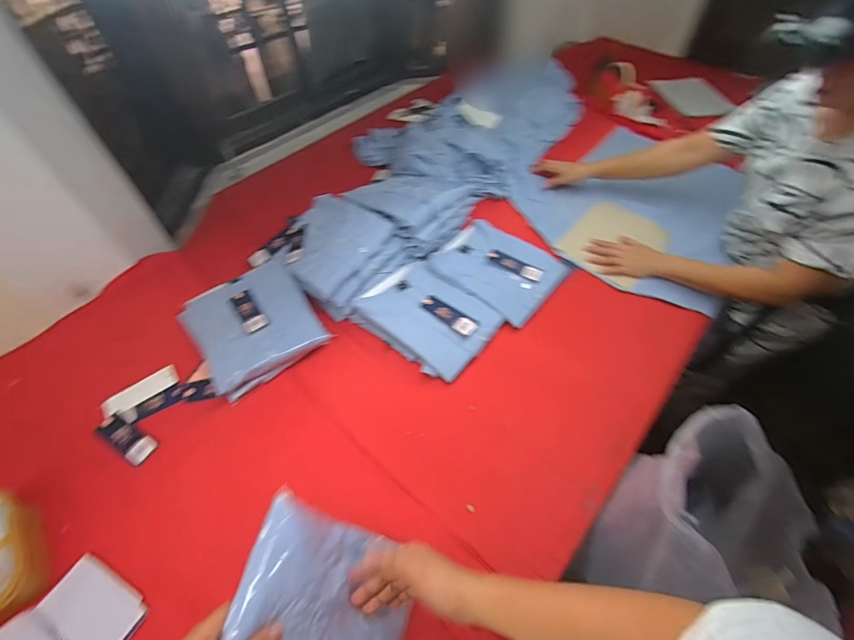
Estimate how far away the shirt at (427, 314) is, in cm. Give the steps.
Edges: (376, 284), (476, 356)
True span ≈ 25.8 cm
Apparent span = sqrt((476 - 376)^2 + (356 - 284)^2) = 123 px
Focal length ≈ 390 px
Distance from the camera = focal length * true span / apparent span = 390 * 25.8 / 123 = 81.8 cm
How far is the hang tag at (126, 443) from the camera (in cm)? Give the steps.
Edges: (107, 421), (149, 457)
True span ≈ 9.9 cm
Apparent span = sqrt((149 - 107)^2 + (457 - 421)^2) = 55 px
Distance from the camera = focal length * true span / apparent span = 390 * 9.9 / 55 = 70.2 cm
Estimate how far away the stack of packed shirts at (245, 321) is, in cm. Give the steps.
Edges: (202, 357), (305, 295)
True span ≈ 24.5 cm
Apparent span = sqrt((305 - 202)^2 + (357 - 295)^2) = 120 px
Distance from the camera = focal length * true span / apparent span = 390 * 24.5 / 120 = 79.6 cm
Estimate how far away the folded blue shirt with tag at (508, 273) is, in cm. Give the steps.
Edges: (455, 236), (546, 299)
True span ≈ 25.5 cm
Apparent span = sqrt((546 - 455)^2 + (299 - 236)^2) = 111 px
Distance from the camera = focal length * true span / apparent span = 390 * 25.5 / 111 = 89.6 cm
